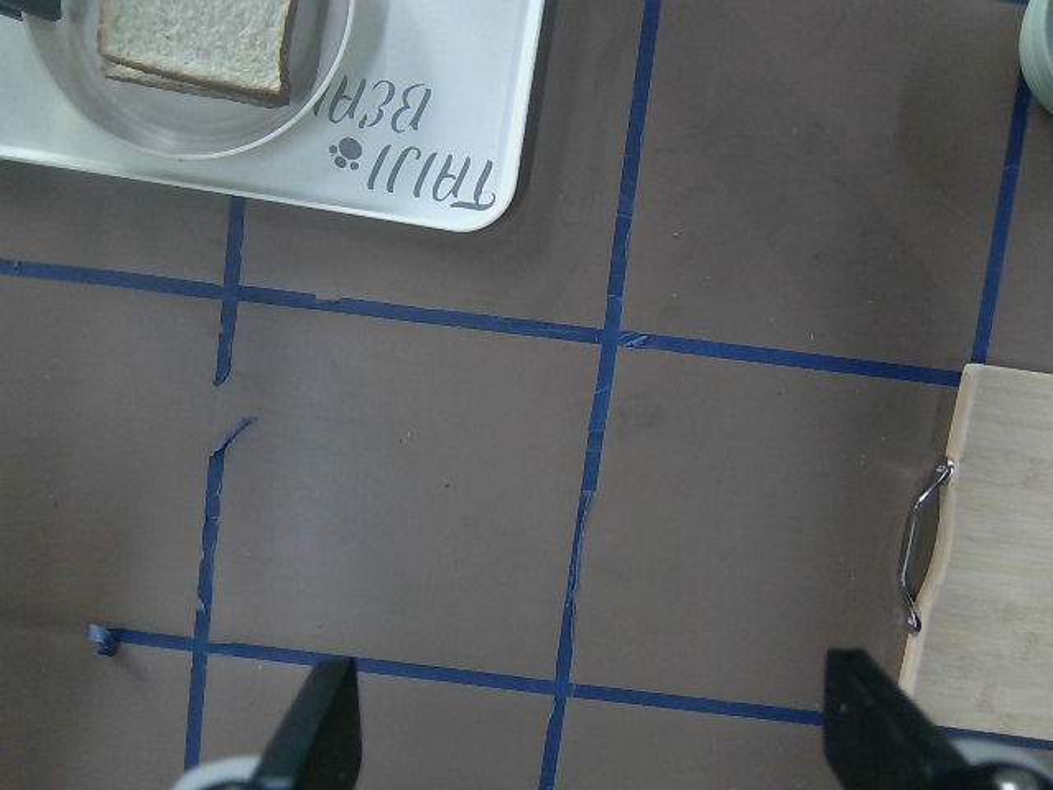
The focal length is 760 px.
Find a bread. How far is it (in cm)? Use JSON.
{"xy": [214, 48], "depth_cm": 43.4}
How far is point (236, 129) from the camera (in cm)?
47.7
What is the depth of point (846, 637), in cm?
50.9
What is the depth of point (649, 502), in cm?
50.2
